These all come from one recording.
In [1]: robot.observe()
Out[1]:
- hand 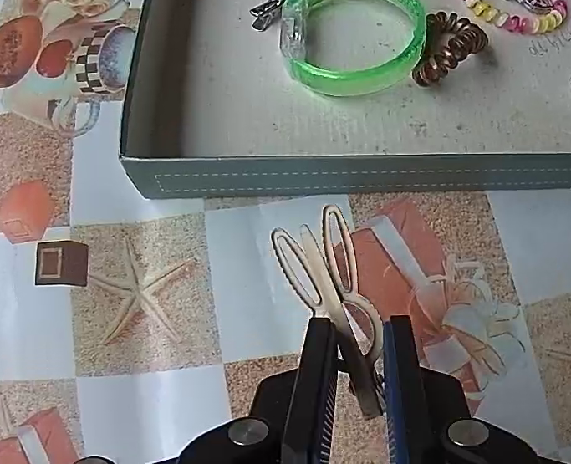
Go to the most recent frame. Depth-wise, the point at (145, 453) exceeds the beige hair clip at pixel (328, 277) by 1.8 inches.
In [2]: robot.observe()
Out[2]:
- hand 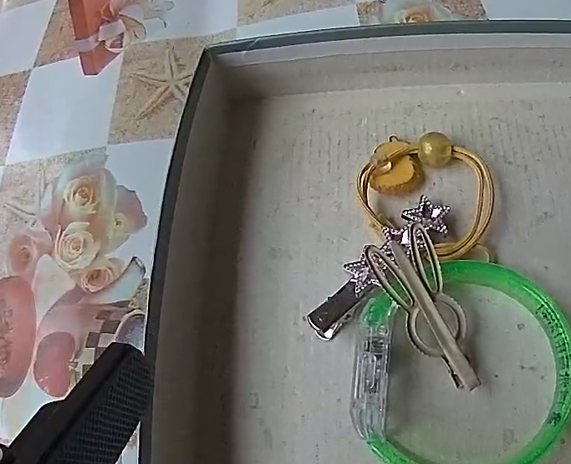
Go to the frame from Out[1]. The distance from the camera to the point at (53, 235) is 8.5 inches.
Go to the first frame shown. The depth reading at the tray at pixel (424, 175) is 8.1 inches.
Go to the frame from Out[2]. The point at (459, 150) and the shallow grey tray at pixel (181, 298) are 4.5 inches apart.
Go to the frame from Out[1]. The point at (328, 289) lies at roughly 5.5 inches from the camera.
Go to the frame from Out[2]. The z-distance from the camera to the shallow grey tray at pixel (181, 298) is 6.9 inches.
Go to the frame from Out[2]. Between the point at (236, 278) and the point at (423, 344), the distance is 2.9 inches.
